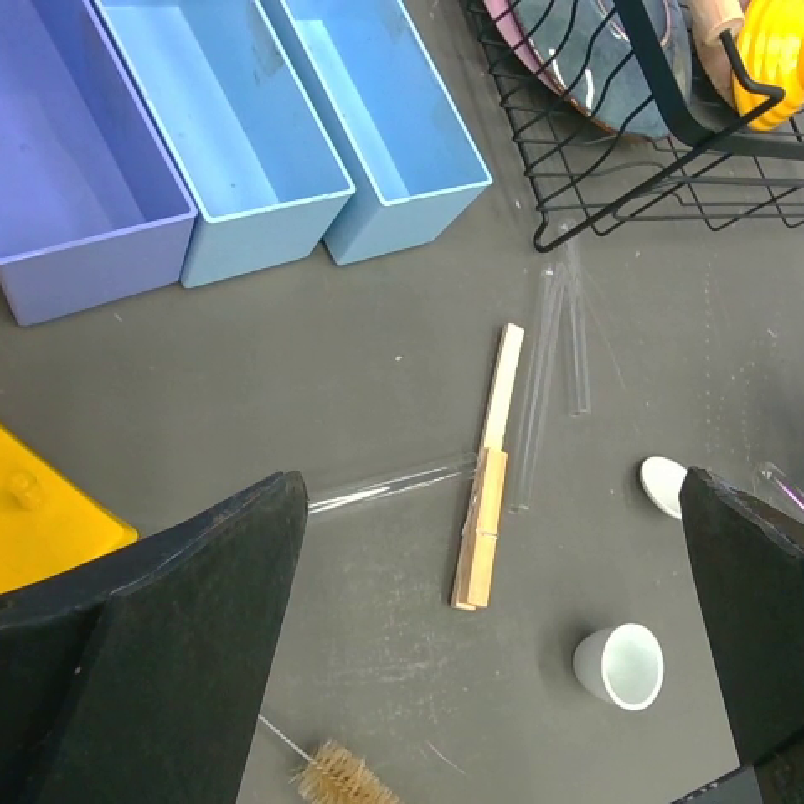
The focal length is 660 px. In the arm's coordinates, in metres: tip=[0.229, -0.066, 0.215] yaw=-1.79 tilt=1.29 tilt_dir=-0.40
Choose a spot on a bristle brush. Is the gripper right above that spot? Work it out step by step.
Bristle brush: pixel (334, 778)
Where the gripper would land: (278, 573)
Error right in the image: about 0.031 m
Error up in the image: about -0.088 m
Image right, in the arm's axes = (cos(yaw), sin(yaw)) = (cos(-1.79), sin(-1.79)) = (-0.217, -0.976)
Image up, in the arm's axes = (-sin(yaw), cos(yaw)) = (0.976, -0.217)
Move = error right * image right + error up * image up = 0.031 * (-0.217, -0.976) + (-0.088) * (0.976, -0.217) = (-0.093, -0.011) m
Target = tip + move = (0.229, -0.066) + (-0.093, -0.011) = (0.136, -0.077) m
Length of the move = sqrt((-0.093)^2 + (-0.011)^2) = 0.094 m
Lined up (within 0.02 m)? 0.094 >= 0.02, so no
